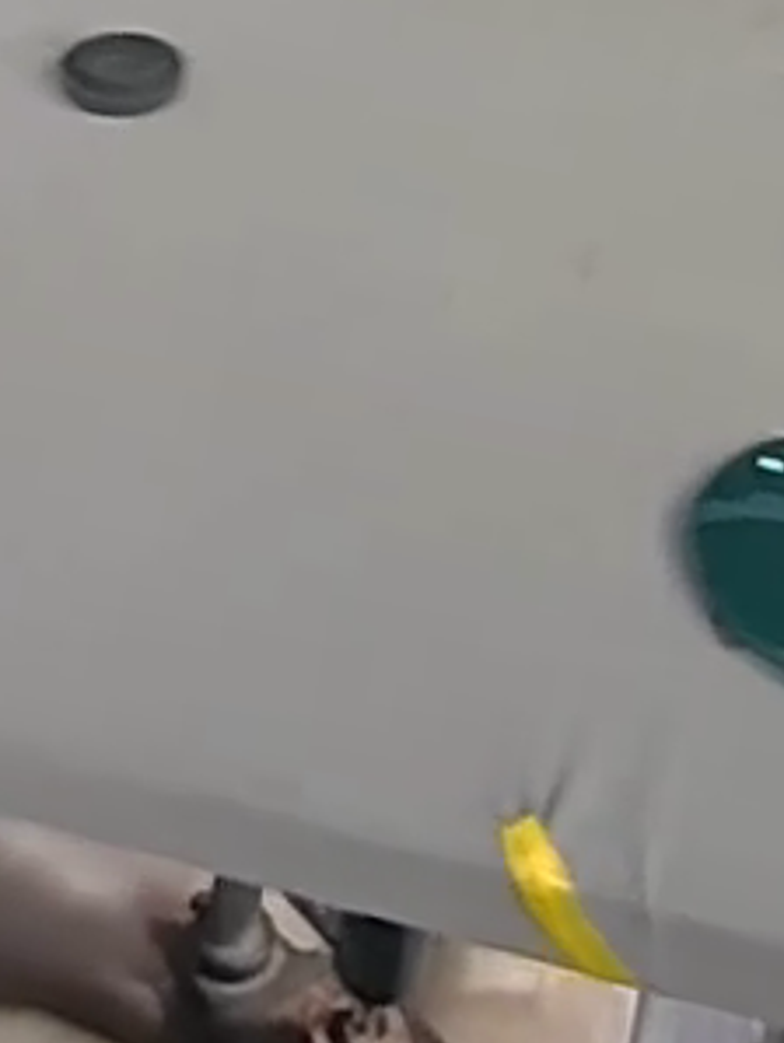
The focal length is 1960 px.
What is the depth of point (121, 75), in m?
0.51
